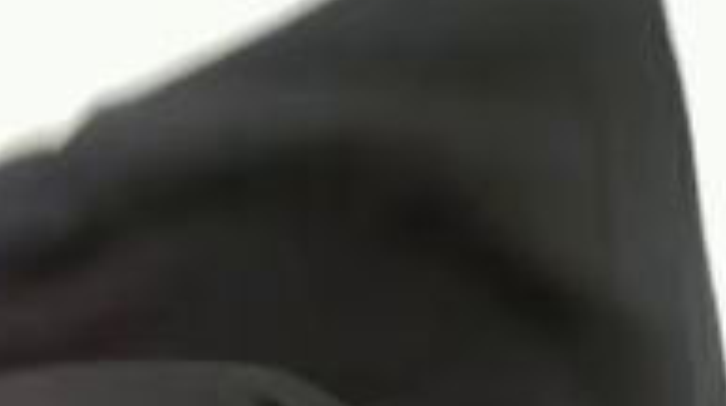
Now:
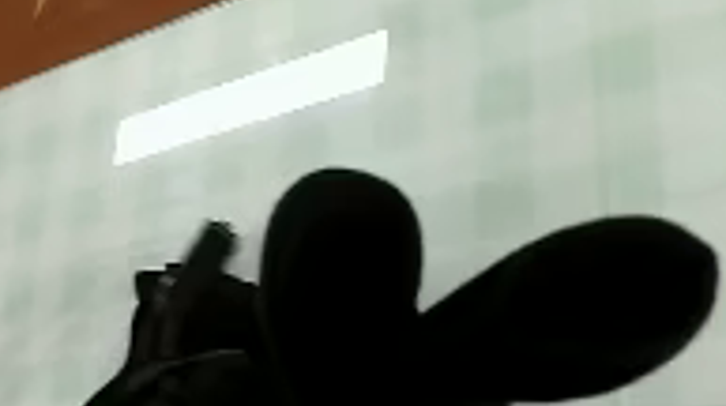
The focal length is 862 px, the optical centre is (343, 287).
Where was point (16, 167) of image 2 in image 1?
out of view
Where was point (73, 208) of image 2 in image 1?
out of view
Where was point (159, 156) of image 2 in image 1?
out of view
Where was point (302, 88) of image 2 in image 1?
out of view
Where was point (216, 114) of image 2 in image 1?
out of view
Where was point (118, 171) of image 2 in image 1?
out of view
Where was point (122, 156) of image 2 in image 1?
out of view
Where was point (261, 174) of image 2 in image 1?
out of view
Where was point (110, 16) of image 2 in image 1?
out of view
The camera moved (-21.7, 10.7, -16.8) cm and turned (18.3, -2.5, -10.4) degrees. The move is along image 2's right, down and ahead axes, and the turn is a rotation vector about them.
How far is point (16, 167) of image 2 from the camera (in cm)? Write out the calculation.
Same point in image 1: out of view, so can't triangulate
Estimated depth ≈ 85.3 cm
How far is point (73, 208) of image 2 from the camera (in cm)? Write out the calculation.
Same point in image 1: out of view, so can't triangulate
Estimated depth ≈ 78.5 cm
